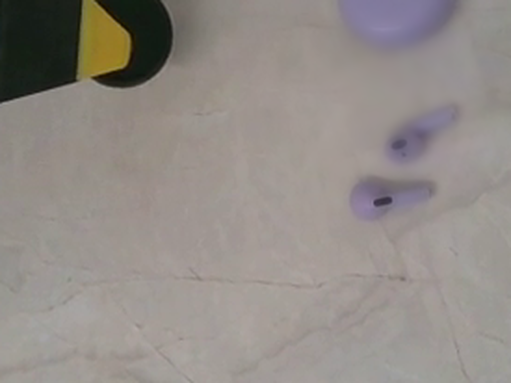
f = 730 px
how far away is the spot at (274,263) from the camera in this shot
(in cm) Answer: 33.0 centimeters.
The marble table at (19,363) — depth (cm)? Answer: 37.9 centimeters.
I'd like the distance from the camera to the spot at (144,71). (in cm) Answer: 34.0 centimeters.
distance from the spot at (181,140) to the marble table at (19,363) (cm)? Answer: 14.6 centimeters.
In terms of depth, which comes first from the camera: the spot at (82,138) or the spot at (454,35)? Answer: The spot at (454,35).
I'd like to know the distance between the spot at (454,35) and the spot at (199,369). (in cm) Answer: 18.6 centimeters.
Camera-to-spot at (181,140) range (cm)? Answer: 36.2 centimeters.
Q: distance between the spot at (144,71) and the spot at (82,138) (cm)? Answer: 6.9 centimeters.
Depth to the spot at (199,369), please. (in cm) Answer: 33.6 centimeters.
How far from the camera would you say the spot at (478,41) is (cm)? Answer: 30.9 centimeters.
